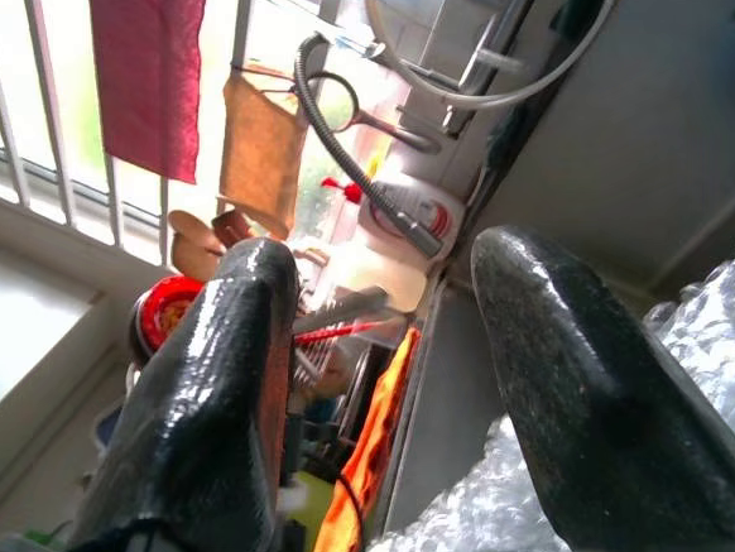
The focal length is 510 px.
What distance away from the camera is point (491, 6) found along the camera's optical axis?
1.465ft

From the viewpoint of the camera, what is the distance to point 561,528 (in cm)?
7.2

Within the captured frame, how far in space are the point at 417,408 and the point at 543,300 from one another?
465 mm

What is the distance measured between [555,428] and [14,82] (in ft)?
3.424

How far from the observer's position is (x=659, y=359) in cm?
6.0

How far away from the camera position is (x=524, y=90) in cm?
45.2

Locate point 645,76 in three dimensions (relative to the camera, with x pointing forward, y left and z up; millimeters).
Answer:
(430, -243, 174)

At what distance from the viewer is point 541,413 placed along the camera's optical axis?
2.73 inches

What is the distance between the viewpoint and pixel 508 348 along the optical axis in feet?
0.260

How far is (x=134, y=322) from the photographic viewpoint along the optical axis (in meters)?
0.772

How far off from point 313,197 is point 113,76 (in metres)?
0.331

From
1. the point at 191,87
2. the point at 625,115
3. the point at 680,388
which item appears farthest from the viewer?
the point at 191,87

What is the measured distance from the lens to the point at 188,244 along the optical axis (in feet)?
2.480

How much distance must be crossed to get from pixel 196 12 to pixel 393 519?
1.997 ft

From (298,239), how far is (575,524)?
702mm

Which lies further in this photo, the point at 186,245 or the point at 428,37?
the point at 186,245

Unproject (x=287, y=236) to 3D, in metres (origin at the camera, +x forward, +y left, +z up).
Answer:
(0.723, 0.117, 0.058)

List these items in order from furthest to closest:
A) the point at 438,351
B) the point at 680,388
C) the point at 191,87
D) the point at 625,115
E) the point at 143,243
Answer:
the point at 143,243
the point at 191,87
the point at 438,351
the point at 625,115
the point at 680,388

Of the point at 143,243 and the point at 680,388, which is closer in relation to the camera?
the point at 680,388

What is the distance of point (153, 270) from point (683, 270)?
33.12 inches

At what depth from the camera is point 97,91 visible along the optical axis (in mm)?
705

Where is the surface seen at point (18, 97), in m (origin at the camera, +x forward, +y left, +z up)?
(0.833, 0.608, 0.310)

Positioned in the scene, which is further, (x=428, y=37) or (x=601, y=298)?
(x=428, y=37)
